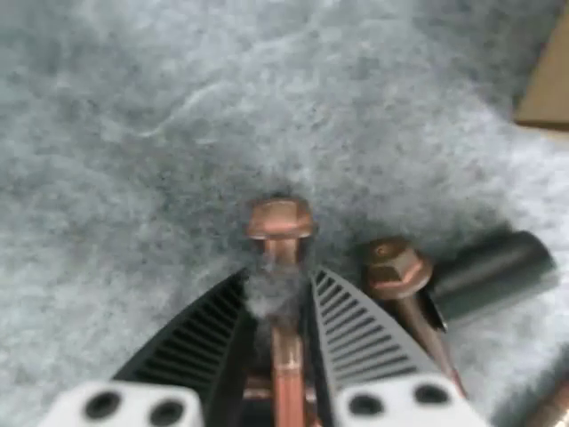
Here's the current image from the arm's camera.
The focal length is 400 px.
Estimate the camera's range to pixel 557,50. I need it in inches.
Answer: The camera is 4.0 inches from pixel 557,50.
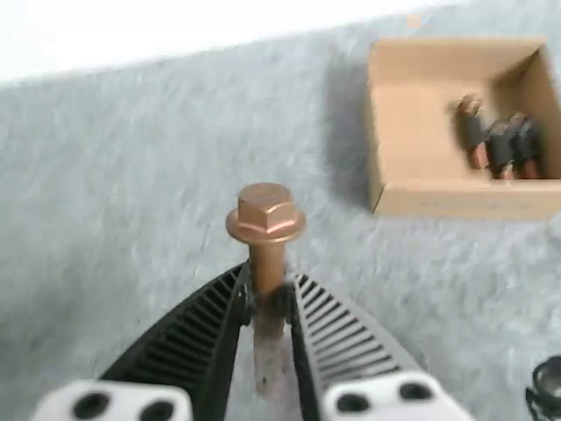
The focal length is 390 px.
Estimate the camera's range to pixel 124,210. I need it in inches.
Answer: The camera is 14.1 inches from pixel 124,210.
